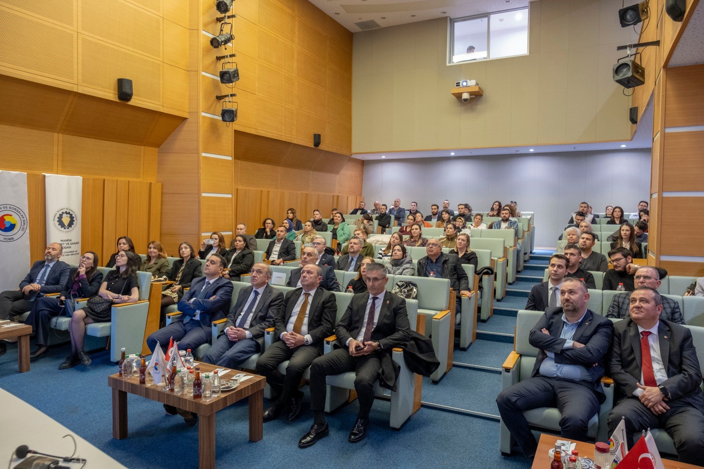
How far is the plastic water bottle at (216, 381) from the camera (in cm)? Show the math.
Endpoints: (214, 370), (216, 396)
Physical span ≈ 15.3 cm
Span in the image = √((216 - 214)² + (396 - 370)²) = 26 px
Focal length ≈ 460 px
Distance from the camera = focal length × physical span / span in the image = 460 × 15.3 / 26 = 270.7 cm
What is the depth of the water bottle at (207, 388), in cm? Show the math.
Endpoints: (207, 372), (207, 400)
Physical span ≈ 16.0 cm
Span in the image = 400 - 372 = 28 px
Distance from the camera = focal length × physical span / span in the image = 460 × 16.0 / 28 = 262.9 cm
